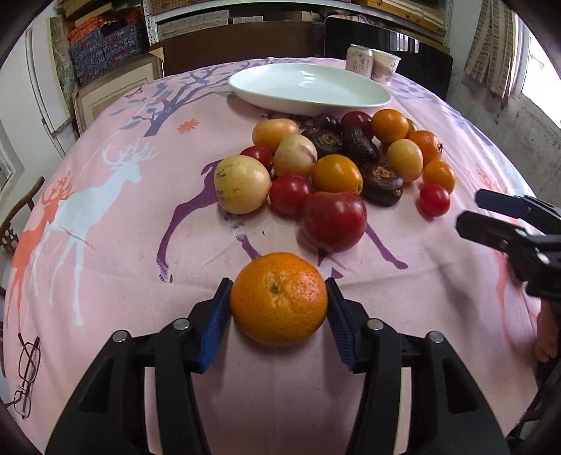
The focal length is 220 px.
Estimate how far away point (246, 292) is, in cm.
9.0
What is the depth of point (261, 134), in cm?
17.6
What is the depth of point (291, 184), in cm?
14.5
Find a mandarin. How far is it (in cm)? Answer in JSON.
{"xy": [279, 298], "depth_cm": 8.5}
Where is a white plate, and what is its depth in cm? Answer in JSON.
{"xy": [309, 88], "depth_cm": 31.5}
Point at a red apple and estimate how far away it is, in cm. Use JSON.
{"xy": [334, 221], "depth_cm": 11.7}
